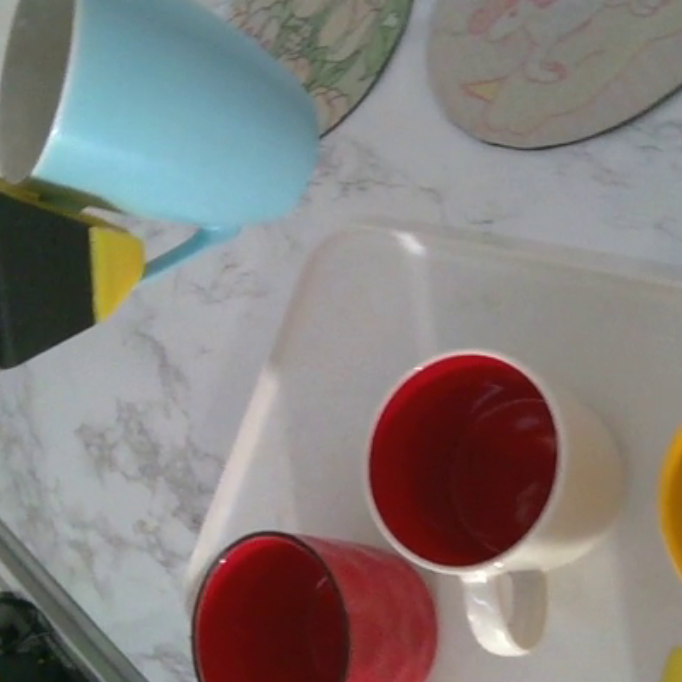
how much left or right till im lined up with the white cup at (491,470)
Lining my fingers up with the white cup at (491,470) takes a sideways move of 7.7 cm right.
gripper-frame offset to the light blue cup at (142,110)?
The arm brings its fingertips to the light blue cup at (142,110) by translating the gripper 6.1 cm left, 7.1 cm up and 16.7 cm forward.
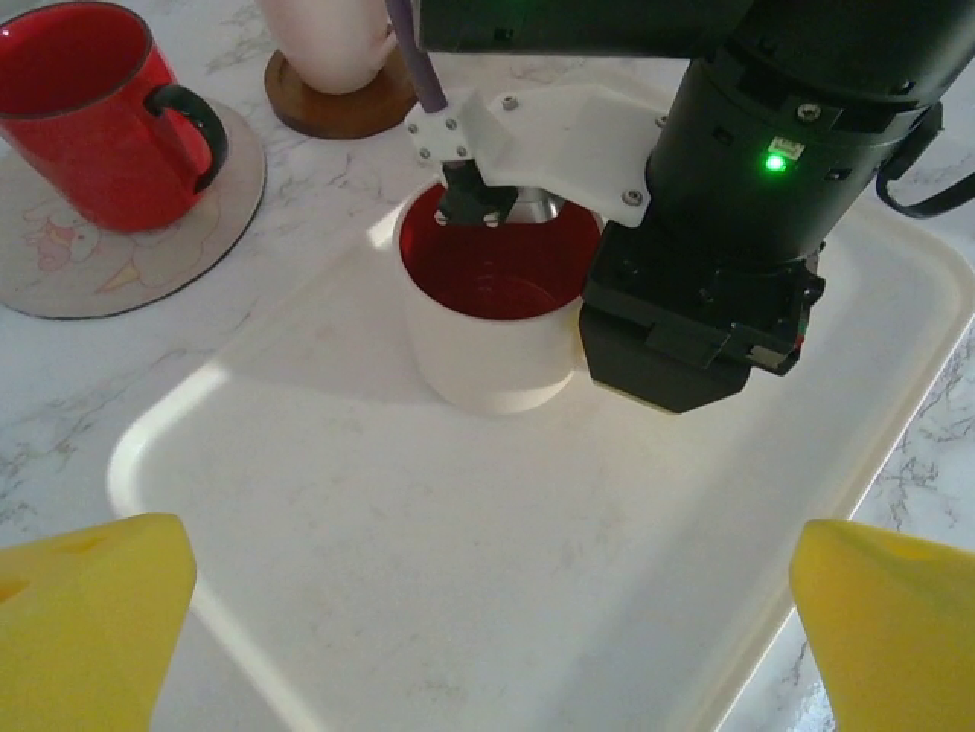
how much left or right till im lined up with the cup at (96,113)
Lining my fingers up with the cup at (96,113) takes a sideways move of 18.6 cm left.
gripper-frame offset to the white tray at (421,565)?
The arm brings its fingertips to the white tray by translating the gripper 3.1 cm left, 12.8 cm down and 11.1 cm forward.
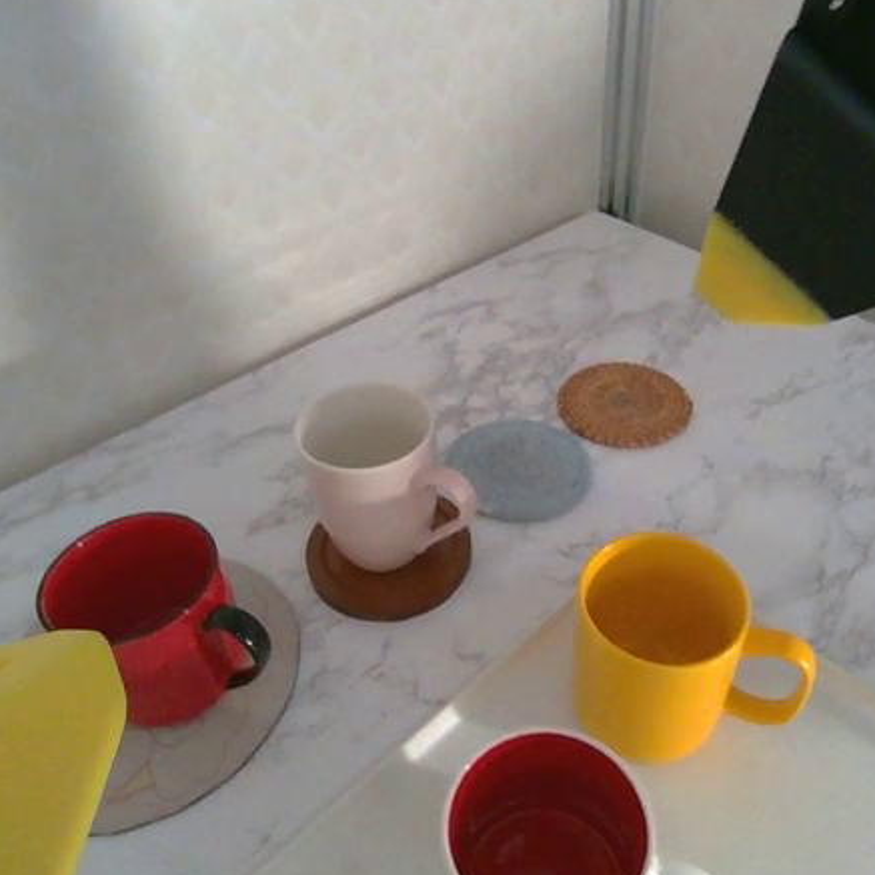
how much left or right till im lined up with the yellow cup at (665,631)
Lining my fingers up with the yellow cup at (665,631) takes a sideways move of 8.4 cm right.
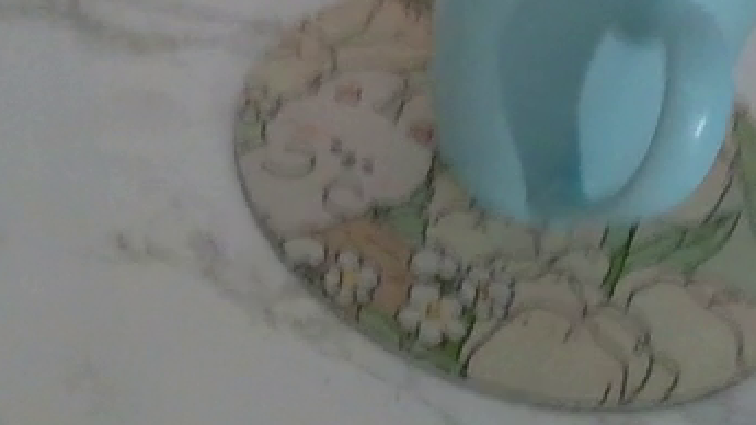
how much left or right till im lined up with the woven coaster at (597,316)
Lining my fingers up with the woven coaster at (597,316) takes a sideways move of 5.7 cm right.
